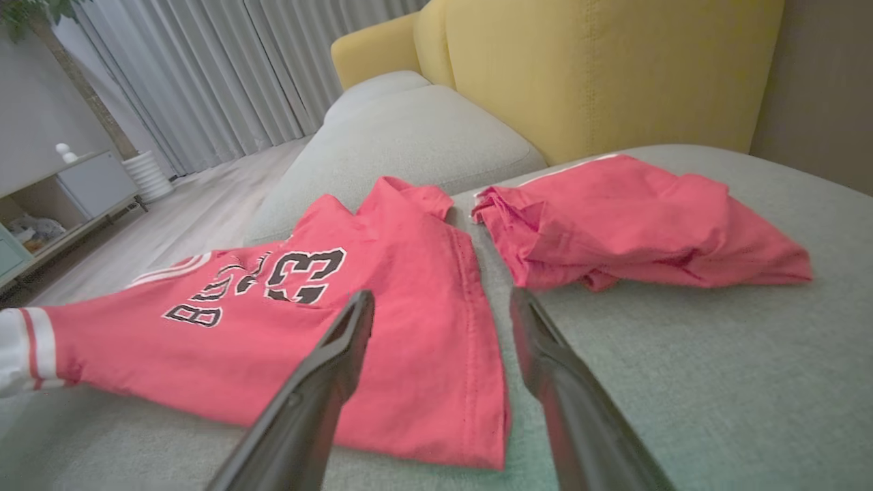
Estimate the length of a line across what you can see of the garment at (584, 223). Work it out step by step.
Real span ≈ 15.8 cm
Edges: (486, 227), (761, 217)
Span in pixels = √((761 - 486)² + (227 - 217)²) = 275 px
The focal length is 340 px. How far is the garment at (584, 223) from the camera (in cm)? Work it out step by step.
Distance from the camera = focal length × real span / span in pixels = 340 × 15.8 / 275 = 19.5 cm
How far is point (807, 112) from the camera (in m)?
0.434
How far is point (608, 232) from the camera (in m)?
0.184
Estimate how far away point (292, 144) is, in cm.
308.8
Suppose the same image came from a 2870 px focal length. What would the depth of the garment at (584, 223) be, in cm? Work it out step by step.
Distance from the camera = focal length × real span / span in pixels = 2870 × 15.8 / 275 = 164.9 cm
